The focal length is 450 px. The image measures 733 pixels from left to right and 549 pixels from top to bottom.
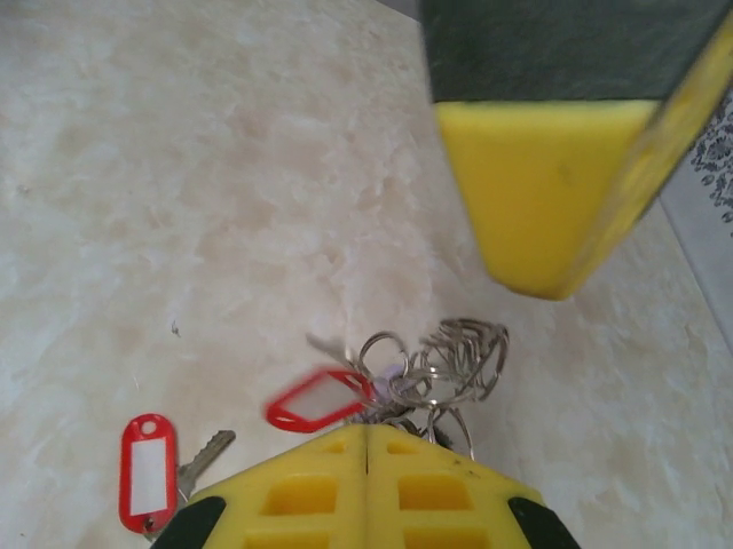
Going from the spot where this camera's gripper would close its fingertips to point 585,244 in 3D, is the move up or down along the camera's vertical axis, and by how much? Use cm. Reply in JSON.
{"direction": "up", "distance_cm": 4.2}

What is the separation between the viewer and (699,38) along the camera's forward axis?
0.200 feet

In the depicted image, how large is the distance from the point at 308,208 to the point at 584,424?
25.1 cm

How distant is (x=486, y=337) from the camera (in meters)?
0.321

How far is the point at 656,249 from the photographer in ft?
1.658

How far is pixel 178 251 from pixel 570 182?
0.227 meters

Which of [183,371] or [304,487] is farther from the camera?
[183,371]

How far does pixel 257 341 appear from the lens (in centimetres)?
24.8

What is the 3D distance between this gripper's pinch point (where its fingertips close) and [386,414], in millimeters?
172

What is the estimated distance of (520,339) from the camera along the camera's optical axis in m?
0.338

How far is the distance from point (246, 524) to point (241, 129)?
30.5 centimetres

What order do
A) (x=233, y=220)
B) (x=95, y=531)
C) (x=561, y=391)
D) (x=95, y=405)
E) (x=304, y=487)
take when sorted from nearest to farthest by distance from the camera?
(x=304, y=487)
(x=95, y=531)
(x=95, y=405)
(x=233, y=220)
(x=561, y=391)

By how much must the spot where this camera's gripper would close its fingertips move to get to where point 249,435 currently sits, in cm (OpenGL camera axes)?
(-5.9, -4.2, -12.8)

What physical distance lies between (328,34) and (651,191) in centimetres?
40.9

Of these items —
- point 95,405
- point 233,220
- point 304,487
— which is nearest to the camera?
point 304,487

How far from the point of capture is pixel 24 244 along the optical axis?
0.219 m

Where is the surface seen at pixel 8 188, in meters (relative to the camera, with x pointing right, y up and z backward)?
(-0.184, 0.047, -0.229)

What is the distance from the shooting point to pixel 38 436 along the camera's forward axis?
18.5 centimetres

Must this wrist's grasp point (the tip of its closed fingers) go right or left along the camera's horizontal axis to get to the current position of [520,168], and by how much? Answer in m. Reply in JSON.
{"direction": "right", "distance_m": 0.026}

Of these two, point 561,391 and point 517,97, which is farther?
point 561,391

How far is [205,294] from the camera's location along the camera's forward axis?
0.812 ft

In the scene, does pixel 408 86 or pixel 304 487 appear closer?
pixel 304 487

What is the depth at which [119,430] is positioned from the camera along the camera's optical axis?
19.9 centimetres

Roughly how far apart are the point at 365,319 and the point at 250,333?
74mm

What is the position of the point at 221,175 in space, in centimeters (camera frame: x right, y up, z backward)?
(-9.4, 6.8, -29.2)

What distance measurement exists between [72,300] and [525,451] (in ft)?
0.902

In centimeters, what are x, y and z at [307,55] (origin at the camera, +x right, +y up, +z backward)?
(-5.3, 20.0, -39.9)
